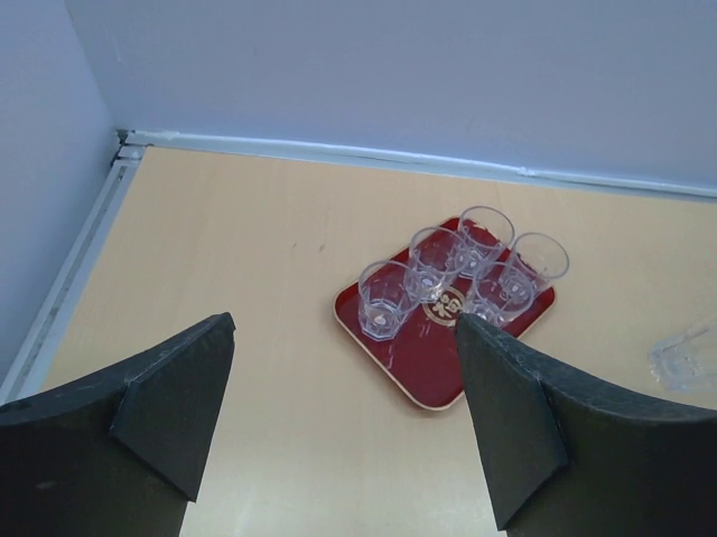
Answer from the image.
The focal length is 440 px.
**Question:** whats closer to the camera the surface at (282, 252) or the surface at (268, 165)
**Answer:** Of the surface at (282, 252) and the surface at (268, 165), the one in front from the camera's view is the surface at (282, 252).

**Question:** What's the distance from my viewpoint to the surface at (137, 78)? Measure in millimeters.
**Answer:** The scene depth at the surface at (137, 78) is 576 mm.

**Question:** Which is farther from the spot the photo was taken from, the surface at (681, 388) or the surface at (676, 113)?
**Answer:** Comparing the surface at (681, 388) with the surface at (676, 113), the object at greater depth is the surface at (676, 113).

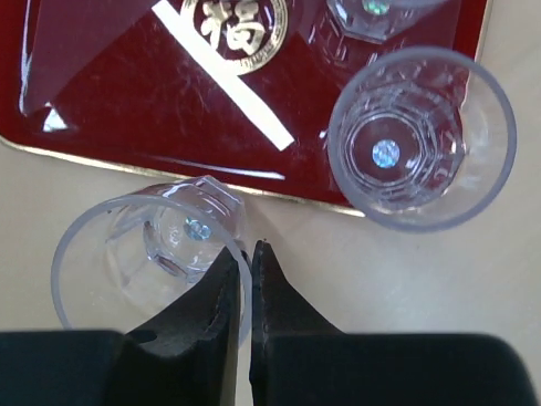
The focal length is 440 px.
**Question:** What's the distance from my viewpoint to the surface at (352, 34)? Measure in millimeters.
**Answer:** The scene depth at the surface at (352, 34) is 216 mm.

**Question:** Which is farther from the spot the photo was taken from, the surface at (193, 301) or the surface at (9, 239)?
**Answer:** Comparing the surface at (193, 301) with the surface at (9, 239), the object at greater depth is the surface at (9, 239).

